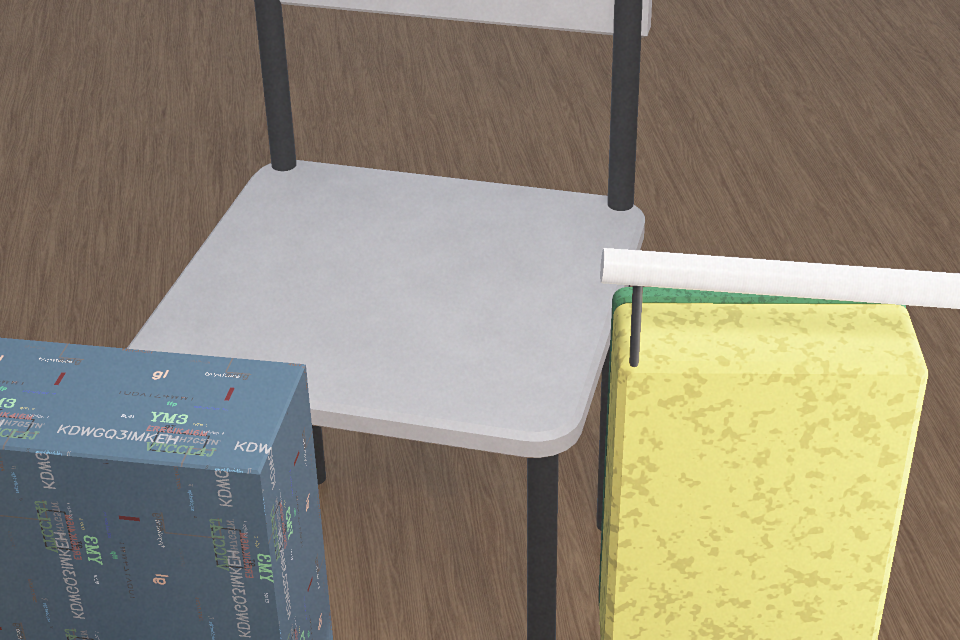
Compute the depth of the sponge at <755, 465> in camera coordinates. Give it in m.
0.38 m
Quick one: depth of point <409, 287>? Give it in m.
1.59 m
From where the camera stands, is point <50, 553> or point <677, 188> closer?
Point <50, 553>
